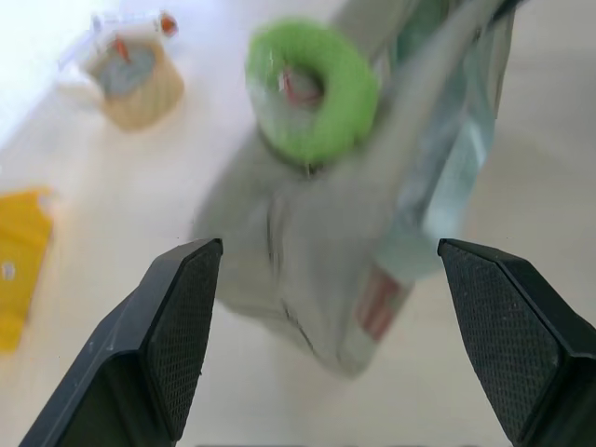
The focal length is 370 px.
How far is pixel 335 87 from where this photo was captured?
0.513 ft

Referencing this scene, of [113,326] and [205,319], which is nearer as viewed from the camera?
[113,326]

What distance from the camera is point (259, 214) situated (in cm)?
15.5

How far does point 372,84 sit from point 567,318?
122 millimetres

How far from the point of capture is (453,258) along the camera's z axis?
0.326ft

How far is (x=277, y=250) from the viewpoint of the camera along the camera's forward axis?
0.498ft

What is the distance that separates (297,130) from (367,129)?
3.0 cm

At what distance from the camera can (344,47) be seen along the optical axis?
163 mm

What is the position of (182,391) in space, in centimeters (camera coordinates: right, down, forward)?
(-2.3, 3.3, 7.2)

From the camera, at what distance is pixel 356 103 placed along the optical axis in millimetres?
152

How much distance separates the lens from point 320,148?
0.151 m

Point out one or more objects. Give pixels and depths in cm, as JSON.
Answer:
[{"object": "keychain", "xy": [311, 88], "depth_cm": 16.7}]

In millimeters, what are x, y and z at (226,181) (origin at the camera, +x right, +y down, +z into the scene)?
(-31, -19, 160)

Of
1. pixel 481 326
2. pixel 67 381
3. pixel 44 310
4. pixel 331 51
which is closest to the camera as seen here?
pixel 67 381

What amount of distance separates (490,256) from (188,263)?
6.8cm

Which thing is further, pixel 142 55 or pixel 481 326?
pixel 142 55

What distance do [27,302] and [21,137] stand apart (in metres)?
0.265

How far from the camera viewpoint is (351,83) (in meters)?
0.155
